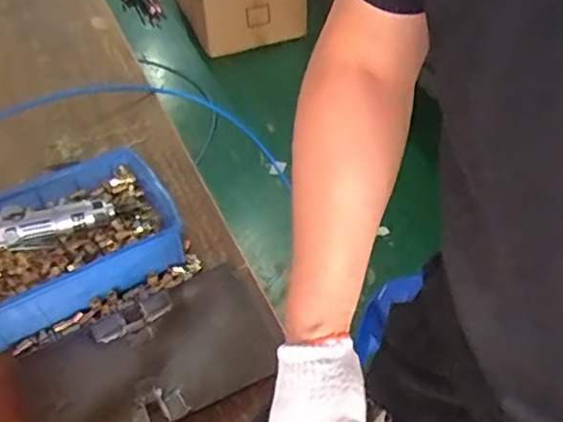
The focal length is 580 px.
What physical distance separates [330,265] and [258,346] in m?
0.278

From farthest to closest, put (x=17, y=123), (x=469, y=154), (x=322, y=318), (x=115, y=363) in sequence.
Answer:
(x=17, y=123)
(x=115, y=363)
(x=322, y=318)
(x=469, y=154)

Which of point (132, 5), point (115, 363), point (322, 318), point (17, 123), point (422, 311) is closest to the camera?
point (322, 318)

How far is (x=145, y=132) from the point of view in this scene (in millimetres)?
1047

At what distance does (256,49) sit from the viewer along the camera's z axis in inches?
103.34

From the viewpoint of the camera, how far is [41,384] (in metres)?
0.678

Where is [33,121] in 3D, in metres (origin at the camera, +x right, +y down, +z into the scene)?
(-0.433, -0.155, 1.020)

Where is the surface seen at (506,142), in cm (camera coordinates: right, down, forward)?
(12.2, -3.7, 31.1)

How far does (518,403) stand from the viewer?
0.394 m

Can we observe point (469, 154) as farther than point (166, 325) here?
No

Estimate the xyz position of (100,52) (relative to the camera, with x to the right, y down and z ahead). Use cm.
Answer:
(-39.3, -34.4, 127.6)

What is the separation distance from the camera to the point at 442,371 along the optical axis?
58.0 centimetres

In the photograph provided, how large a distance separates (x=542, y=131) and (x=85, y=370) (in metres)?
0.583

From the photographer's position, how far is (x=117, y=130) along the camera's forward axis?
1051mm

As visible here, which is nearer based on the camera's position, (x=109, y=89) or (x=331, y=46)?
(x=331, y=46)

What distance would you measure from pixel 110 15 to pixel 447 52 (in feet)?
3.887

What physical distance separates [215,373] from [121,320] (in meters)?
0.143

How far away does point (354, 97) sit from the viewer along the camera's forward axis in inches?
17.34

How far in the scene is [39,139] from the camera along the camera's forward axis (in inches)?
40.24

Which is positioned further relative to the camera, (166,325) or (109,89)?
(109,89)

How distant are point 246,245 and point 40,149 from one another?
2.803 feet

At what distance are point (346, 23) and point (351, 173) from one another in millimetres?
112

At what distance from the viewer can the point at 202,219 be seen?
86.8 centimetres
